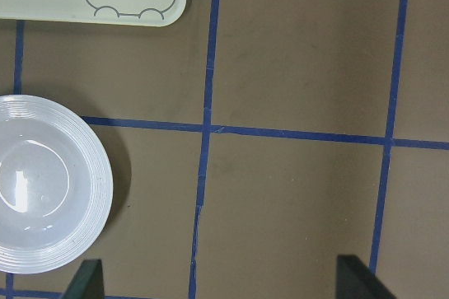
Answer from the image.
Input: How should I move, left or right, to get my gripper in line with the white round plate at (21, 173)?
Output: left
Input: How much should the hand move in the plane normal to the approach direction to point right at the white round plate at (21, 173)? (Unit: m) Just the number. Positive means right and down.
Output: (-0.231, 0.032)
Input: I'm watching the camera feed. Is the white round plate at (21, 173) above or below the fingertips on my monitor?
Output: above
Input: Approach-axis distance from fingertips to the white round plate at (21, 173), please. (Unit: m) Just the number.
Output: 0.334
